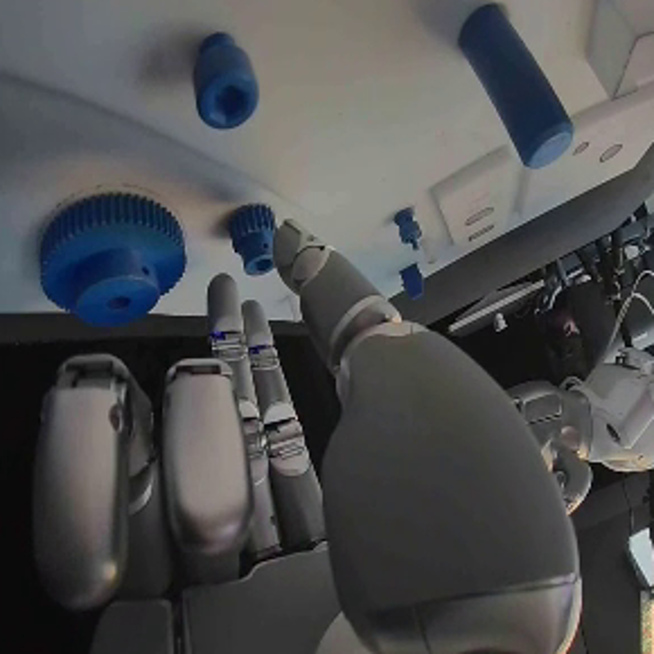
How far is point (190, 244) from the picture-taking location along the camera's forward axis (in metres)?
0.14

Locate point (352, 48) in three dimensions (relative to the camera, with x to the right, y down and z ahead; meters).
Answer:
(0.007, -0.070, 0.082)

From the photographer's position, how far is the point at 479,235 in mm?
251

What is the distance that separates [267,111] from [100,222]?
0.07 metres

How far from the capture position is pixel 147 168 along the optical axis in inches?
3.68

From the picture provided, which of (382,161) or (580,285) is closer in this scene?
(382,161)

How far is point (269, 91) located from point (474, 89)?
85 mm

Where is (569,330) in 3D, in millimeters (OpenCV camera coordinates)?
(1453, -24, 1491)

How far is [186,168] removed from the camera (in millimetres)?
102

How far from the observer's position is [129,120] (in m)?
0.07

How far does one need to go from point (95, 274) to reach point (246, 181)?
0.07 m

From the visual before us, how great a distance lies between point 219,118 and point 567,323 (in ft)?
6.75

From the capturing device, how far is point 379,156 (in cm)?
13.6

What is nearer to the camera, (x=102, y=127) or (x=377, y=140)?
(x=102, y=127)

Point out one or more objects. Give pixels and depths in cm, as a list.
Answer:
- blue gear (107, 251): 10.1 cm
- small blue knob (253, 231): 13.0 cm

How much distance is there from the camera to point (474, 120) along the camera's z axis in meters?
0.13

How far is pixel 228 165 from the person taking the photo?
4.34 inches

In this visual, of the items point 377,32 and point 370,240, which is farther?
point 370,240
